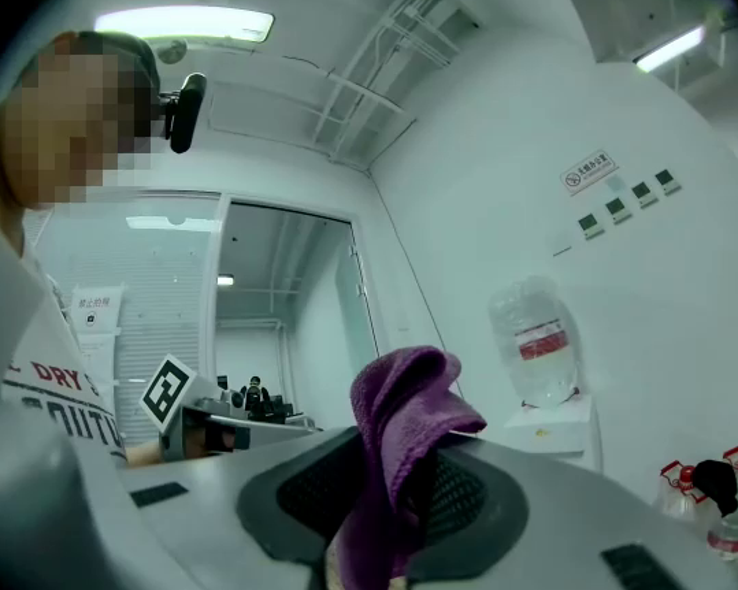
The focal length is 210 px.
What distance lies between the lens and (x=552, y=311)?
0.53m

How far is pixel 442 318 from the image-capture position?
113.2cm

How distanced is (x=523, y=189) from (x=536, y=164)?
0.455 ft

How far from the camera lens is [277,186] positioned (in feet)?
4.64

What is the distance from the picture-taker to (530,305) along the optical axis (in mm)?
555

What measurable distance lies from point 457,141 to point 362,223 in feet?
2.94

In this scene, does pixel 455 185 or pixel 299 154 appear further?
pixel 299 154

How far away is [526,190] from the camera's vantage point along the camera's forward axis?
2.511ft

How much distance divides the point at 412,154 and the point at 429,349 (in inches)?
71.26

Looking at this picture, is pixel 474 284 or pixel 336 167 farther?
pixel 336 167

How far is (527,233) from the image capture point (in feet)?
2.51

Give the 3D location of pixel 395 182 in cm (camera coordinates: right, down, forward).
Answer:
(20.0, -93.5, 162.0)

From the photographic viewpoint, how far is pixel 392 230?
1.60 meters

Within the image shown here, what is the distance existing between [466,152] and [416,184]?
42.0cm

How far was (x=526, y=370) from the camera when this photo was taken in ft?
1.77

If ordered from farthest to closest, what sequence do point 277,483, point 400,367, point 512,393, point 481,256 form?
point 481,256 → point 512,393 → point 400,367 → point 277,483

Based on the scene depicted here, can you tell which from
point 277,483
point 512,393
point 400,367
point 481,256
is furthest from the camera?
point 481,256

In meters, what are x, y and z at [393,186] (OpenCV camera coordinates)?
(0.190, -0.903, 1.632)

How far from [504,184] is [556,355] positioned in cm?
84.2

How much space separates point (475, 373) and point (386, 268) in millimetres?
936

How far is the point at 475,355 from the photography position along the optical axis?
931 millimetres

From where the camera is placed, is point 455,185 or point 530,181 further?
point 455,185

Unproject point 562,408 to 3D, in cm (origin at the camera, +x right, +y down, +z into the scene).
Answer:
(62.9, 35.9, 44.4)
